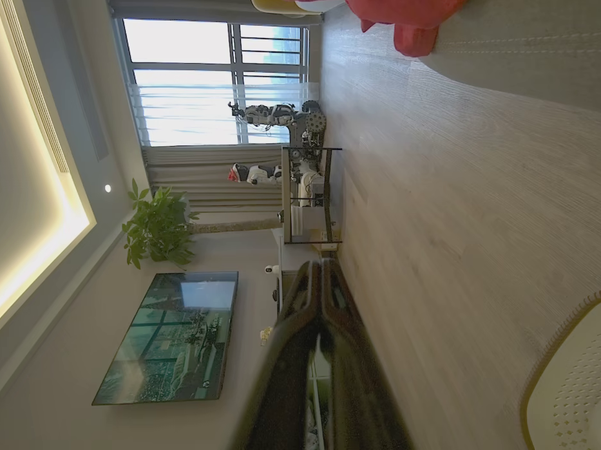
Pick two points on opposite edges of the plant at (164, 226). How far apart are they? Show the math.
Actual span ~ 68.0 cm
Endpoints: (126, 222), (189, 229)
Span in pixels = sqrt((189 - 126)**2 + (229 - 222)**2) = 63 px
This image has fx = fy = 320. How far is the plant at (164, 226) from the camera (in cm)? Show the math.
Depth = focal length * actual span / span in pixels = 320 * 68.0 / 63 = 345.4 cm
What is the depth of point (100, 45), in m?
3.224
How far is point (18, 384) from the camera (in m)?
2.201
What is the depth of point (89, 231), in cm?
326.9
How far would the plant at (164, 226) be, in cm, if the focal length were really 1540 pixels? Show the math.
Depth = focal length * actual span / span in pixels = 1540 * 68.0 / 63 = 1662.2 cm
